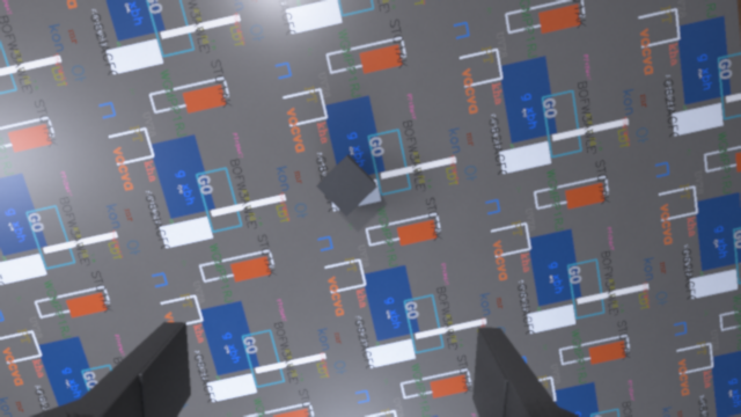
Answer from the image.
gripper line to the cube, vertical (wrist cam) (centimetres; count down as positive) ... -0.2
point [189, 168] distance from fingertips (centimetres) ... 36.3
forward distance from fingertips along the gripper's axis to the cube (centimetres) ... 28.7
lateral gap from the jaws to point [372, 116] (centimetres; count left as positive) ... -1.5
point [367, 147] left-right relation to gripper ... right
